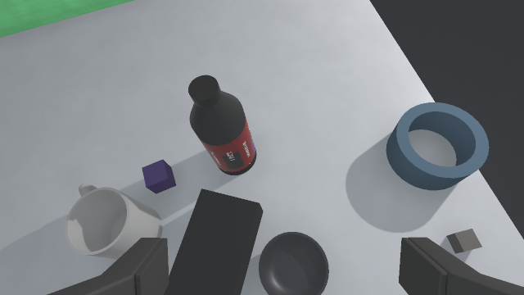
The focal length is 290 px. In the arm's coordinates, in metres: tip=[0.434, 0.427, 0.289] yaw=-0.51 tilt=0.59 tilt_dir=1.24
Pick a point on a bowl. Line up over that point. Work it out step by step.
Bowl: at (293, 265)
Where the gripper would land: (294, 278)
Offset right in the picture ≈ 0.000 m
Offset up in the picture ≈ 0.014 m
Picture right, in the arm's axes = (cos(yaw), sin(yaw)) = (cos(-0.51), sin(-0.51)) = (0.873, -0.488)
Picture up, in the arm's axes = (-sin(yaw), cos(yaw)) = (0.488, 0.873)
Move = offset right × picture right + offset up × picture up = 0.000 × (0.873, -0.488) + 0.014 × (0.488, 0.873) = (0.007, 0.012) m
Goal = tip + move = (0.434, 0.427) + (0.007, 0.012) = (0.441, 0.439) m
Distance to move = √(0.007² + 0.012²) = 0.014 m
Lined up already (within 0.02 m)? 0.014 < 0.02, so yes
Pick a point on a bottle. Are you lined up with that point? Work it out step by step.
Bottle: at (221, 126)
Where the gripper would land: (294, 278)
Offset right in the picture ≈ -0.067 m
Offset up in the picture ≈ 0.144 m
Picture right, in the arm's axes = (cos(yaw), sin(yaw)) = (cos(-0.51), sin(-0.51)) = (0.873, -0.488)
Picture up, in the arm's axes = (-sin(yaw), cos(yaw)) = (0.488, 0.873)
Move = offset right × picture right + offset up × picture up = -0.067 × (0.873, -0.488) + 0.144 × (0.488, 0.873) = (0.012, 0.158) m
Goal = tip + move = (0.434, 0.427) + (0.012, 0.158) = (0.446, 0.585) m
Distance to move = √(0.012² + 0.158²) = 0.158 m
Lined up (within 0.02 m)? 0.158 ≥ 0.02, so no
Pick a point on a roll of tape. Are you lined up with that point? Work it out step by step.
Roll of tape: at (451, 129)
Where the gripper would land: (294, 278)
Offset right in the picture ≈ 0.218 m
Offset up in the picture ≈ 0.177 m
Picture right, in the arm's axes = (cos(yaw), sin(yaw)) = (cos(-0.51), sin(-0.51)) = (0.873, -0.488)
Picture up, in the arm's axes = (-sin(yaw), cos(yaw)) = (0.488, 0.873)
Move = offset right × picture right + offset up × picture up = 0.218 × (0.873, -0.488) + 0.177 × (0.488, 0.873) = (0.277, 0.048) m
Goal = tip + move = (0.434, 0.427) + (0.277, 0.048) = (0.711, 0.475) m
Distance to move = √(0.277² + 0.048²) = 0.281 m
Lined up (within 0.02 m)? 0.281 ≥ 0.02, so no
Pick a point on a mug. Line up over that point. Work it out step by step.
Mug: at (108, 221)
Where the gripper would land: (294, 278)
Offset right in the picture ≈ -0.242 m
Offset up in the picture ≈ 0.071 m
Picture right, in the arm's axes = (cos(yaw), sin(yaw)) = (cos(-0.51), sin(-0.51)) = (0.873, -0.488)
Picture up, in the arm's axes = (-sin(yaw), cos(yaw)) = (0.488, 0.873)
Move = offset right × picture right + offset up × picture up = -0.242 × (0.873, -0.488) + 0.071 × (0.488, 0.873) = (-0.177, 0.180) m
Goal = tip + move = (0.434, 0.427) + (-0.177, 0.180) = (0.257, 0.607) m
Distance to move = √((-0.177)² + 0.180²) = 0.252 m
Lined up already (within 0.02 m)? 0.252 ≥ 0.02, so no
